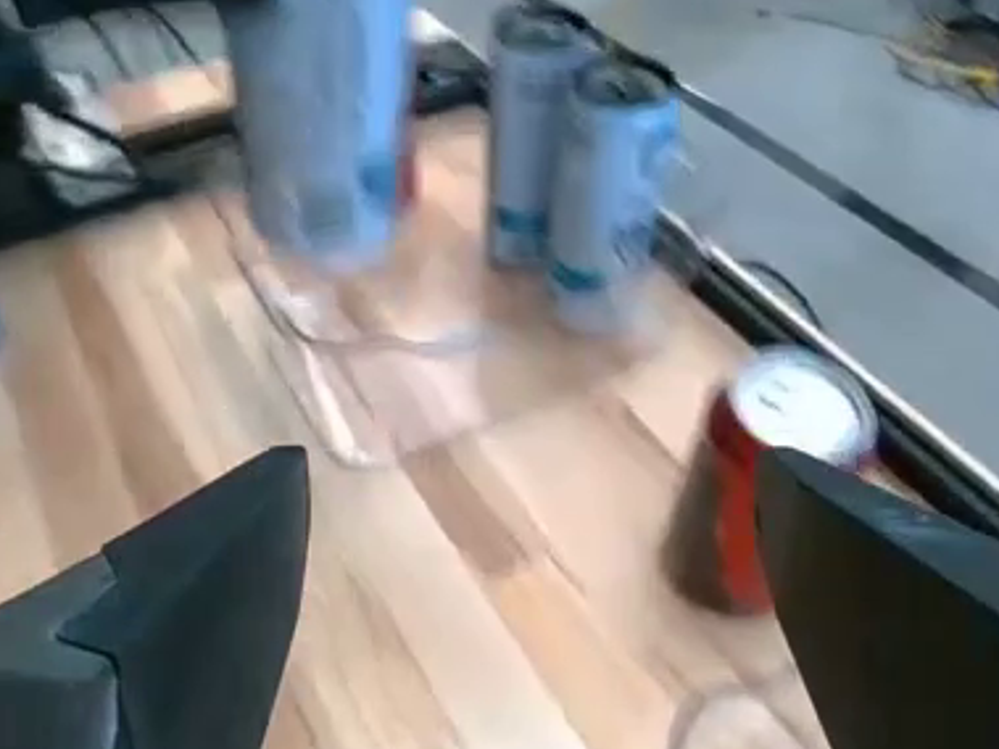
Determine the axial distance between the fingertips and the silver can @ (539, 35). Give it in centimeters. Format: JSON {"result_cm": 40.1}
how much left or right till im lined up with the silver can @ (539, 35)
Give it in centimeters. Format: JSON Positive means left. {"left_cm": -3.7}
